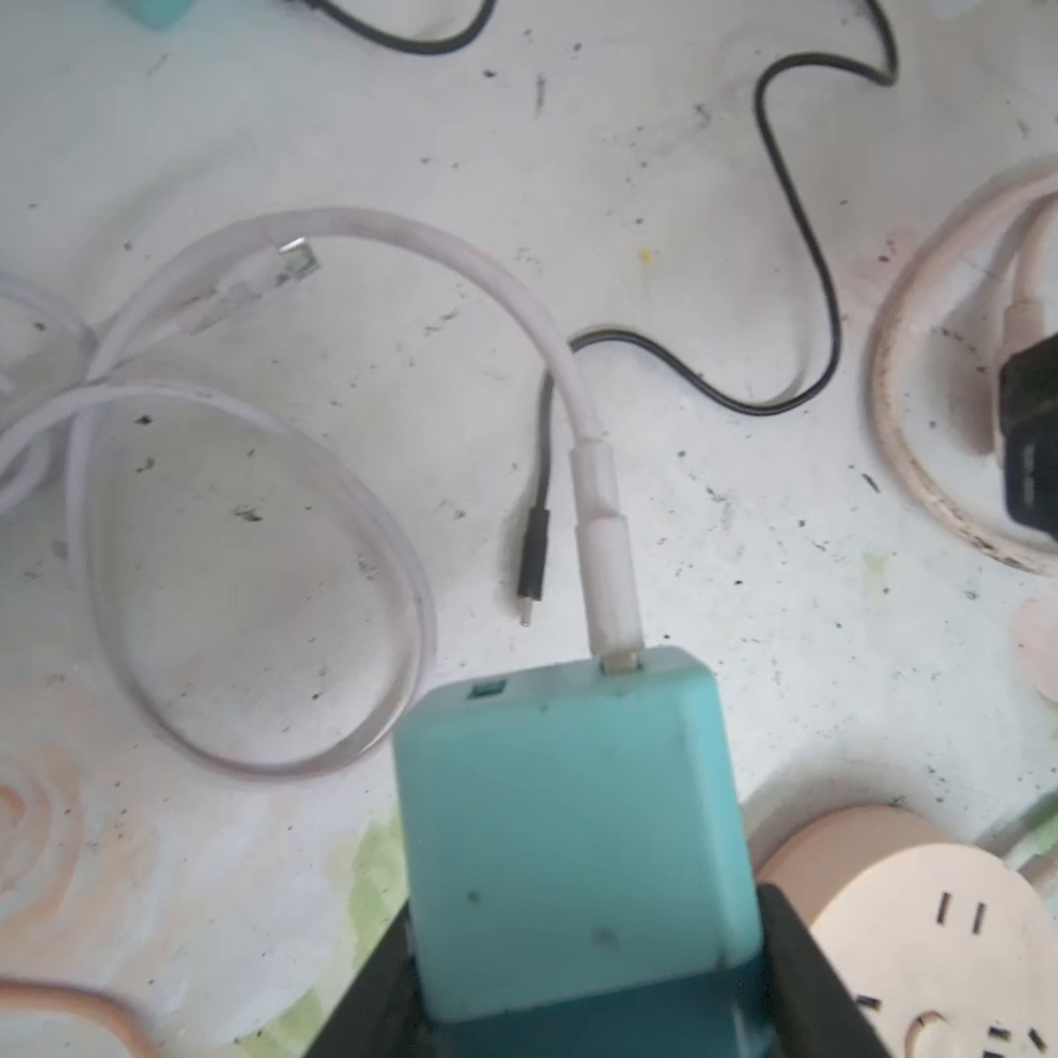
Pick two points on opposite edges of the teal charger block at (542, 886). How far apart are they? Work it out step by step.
Physical size ≈ 3.9 cm
Edge pixels: (409, 910), (747, 851)
Size in pixels = √((747 − 409)² + (910 − 851)²) = 343 px
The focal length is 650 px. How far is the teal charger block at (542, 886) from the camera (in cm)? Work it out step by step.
Depth = focal length × physical size ÷ size in pixels = 650 × 3.9 ÷ 343 = 7.4 cm
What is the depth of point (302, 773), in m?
0.162
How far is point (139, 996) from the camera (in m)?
0.152
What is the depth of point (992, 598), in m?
0.221
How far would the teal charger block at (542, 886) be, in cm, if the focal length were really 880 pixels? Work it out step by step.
Depth = focal length × physical size ÷ size in pixels = 880 × 3.9 ÷ 343 = 10.0 cm
